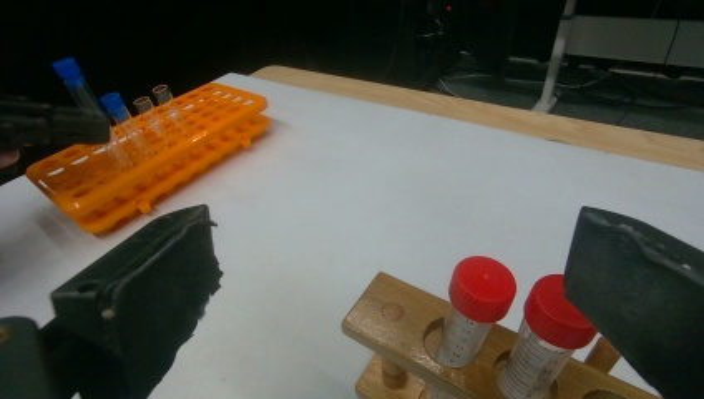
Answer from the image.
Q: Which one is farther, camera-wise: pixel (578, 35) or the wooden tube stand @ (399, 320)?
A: pixel (578, 35)
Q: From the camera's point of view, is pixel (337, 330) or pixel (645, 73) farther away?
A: pixel (645, 73)
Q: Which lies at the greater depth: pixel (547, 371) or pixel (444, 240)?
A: pixel (444, 240)
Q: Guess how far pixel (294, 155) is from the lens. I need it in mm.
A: 429
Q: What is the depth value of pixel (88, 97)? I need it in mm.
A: 309
